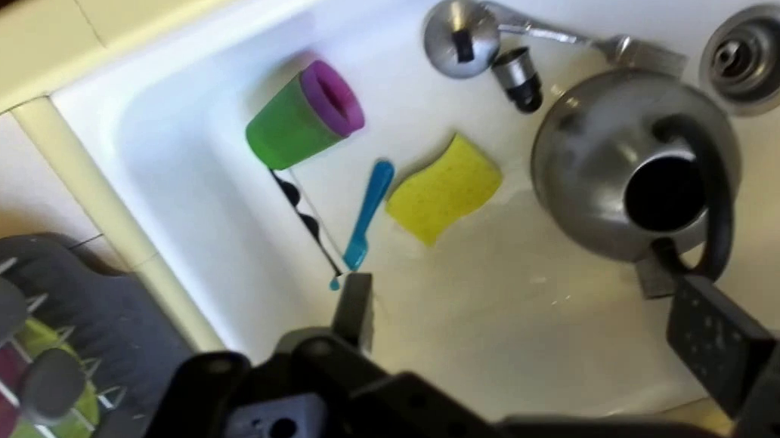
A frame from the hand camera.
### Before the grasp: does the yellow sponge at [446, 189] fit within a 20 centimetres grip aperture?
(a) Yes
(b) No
(a) Yes

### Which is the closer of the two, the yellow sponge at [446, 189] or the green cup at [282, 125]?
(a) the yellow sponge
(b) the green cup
(b) the green cup

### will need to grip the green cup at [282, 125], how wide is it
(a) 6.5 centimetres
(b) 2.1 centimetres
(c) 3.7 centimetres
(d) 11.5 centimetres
(a) 6.5 centimetres

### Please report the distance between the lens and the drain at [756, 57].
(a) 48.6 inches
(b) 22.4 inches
(b) 22.4 inches

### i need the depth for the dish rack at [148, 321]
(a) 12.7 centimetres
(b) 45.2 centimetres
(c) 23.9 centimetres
(b) 45.2 centimetres

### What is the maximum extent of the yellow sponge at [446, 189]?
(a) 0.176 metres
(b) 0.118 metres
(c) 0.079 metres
(b) 0.118 metres

